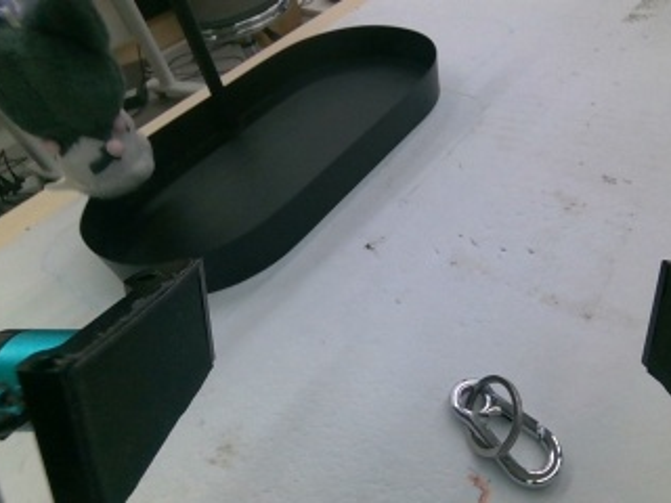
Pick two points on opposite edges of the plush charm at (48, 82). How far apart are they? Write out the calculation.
Physical size ~ 6.7 cm
Edge pixels: (11, 118), (106, 29)
Apparent size = sqrt((106 - 11)**2 + (118 - 29)**2) = 130 px
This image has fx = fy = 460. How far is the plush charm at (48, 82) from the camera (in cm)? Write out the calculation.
Depth = focal length * physical size / apparent size = 460 * 6.7 / 130 = 23.7 cm
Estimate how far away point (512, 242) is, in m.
0.247
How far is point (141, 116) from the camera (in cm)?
188.5
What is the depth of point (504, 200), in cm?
27.0
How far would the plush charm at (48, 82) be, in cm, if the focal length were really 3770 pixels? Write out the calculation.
Depth = focal length * physical size / apparent size = 3770 * 6.7 / 130 = 194.3 cm
